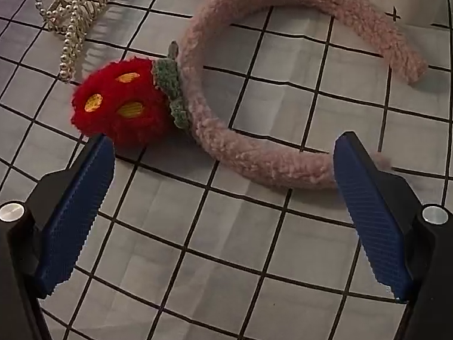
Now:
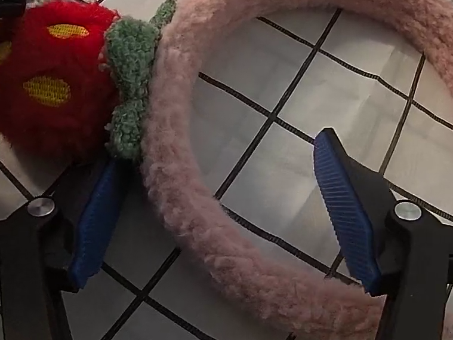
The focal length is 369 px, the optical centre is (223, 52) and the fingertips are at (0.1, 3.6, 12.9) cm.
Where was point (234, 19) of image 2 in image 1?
[210, 37]
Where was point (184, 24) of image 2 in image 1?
[185, 52]
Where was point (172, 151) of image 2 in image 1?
[203, 114]
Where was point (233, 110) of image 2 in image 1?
[226, 78]
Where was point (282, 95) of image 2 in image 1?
[250, 63]
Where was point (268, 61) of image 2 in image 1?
[237, 46]
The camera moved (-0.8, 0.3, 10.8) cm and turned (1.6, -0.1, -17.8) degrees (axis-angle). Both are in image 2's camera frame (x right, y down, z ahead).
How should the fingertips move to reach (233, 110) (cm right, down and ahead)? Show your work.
Match in image 1: (226, 78)
Lens distortion: small
Corrected for the turn = (226, 78) rotated by (-1.6, 0.1, 17.8) degrees = (217, 88)
Shift in y = 88 - 110 = -22 px
Pixels from centre = 88 - 52 = 36 px
Depth = (focal length · move down - pixels from centre · move ahead) / shift = (369 · 0.3 - 36 · 10.8) / (-22) = (110.7 - 388.8) / (-22) = -278.1 / (-22) = 12.6 cm
Right of the camera = (x - centre x) · depth / focal length = (233 - 223) · 12.6 / 369 = 0.3 cm
Down from the camera = (y - centre y) · depth / focal length = (110 - 52) · 12.6 / 369 = 2.0 cm
From the fingertips = (right, down, depth) - fingertips = (0.3, 2.0, 12.6) - (0.1, 3.6, 12.9) = (0.2, -1.6, -0.3) cm
Would closing now pinch that exact spot? maybe
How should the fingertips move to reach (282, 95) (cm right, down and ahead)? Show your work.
Match in image 1: (250, 63)
Lens distortion: small
Corrected for the turn = (250, 63) rotated by (-1.6, 0.1, 17.8) degrees = (244, 81)
Shift in x = 244 - 282 = -38 px
Pixels from centre = 244 - 223 = 21 px
Depth = (focal length · move right - pixels from centre · move ahead) / shift = (369 · (-0.8) - 21 · 10.8) / (-38) = (-295.2 - 226.8) / (-38) = -522 / (-38) = 13.7 cm
Right of the camera = (x - centre x) · depth / focal length = (282 - 223) · 13.7 / 369 = 2.2 cm
Down from the camera = (y - centre y) · depth / focal length = (95 - 52) · 13.7 / 369 = 1.6 cm
From the fingertips = (right, down, depth) - fingertips = (2.2, 1.6, 13.7) - (0.1, 3.6, 12.9) = (2.1, -2.0, 0.8) cm
Would closing now pinch that exact spot? maybe
